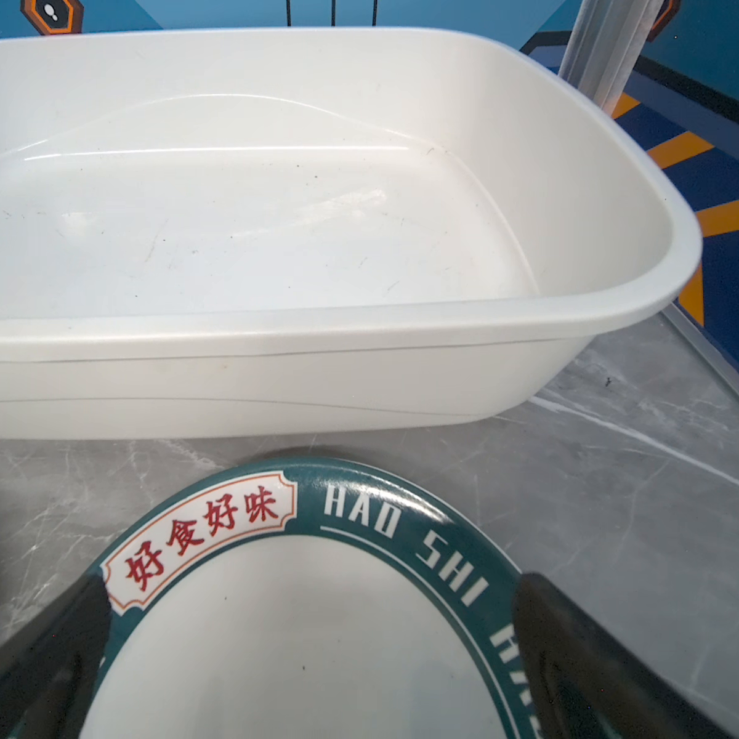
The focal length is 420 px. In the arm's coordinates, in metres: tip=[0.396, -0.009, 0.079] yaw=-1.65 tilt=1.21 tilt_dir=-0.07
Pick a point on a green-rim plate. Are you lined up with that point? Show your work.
Green-rim plate: pixel (308, 645)
Spot straight below the gripper: (310, 656)
Offset right in the picture ≈ -0.001 m
Offset up in the picture ≈ 0.003 m
Picture right, in the arm's axes = (cos(yaw), sin(yaw)) = (cos(-1.65), sin(-1.65)) = (-0.079, -0.997)
Picture up, in the arm's axes = (-sin(yaw), cos(yaw)) = (0.997, -0.079)
Move = offset right × picture right + offset up × picture up = -0.001 × (-0.079, -0.997) + 0.003 × (0.997, -0.079) = (0.003, 0.001) m
Target = tip + move = (0.396, -0.009) + (0.003, 0.001) = (0.399, -0.008) m
Distance to move = √(0.003² + 0.001²) = 0.003 m
Lined up (within 0.02 m)? 0.003 < 0.02, so yes
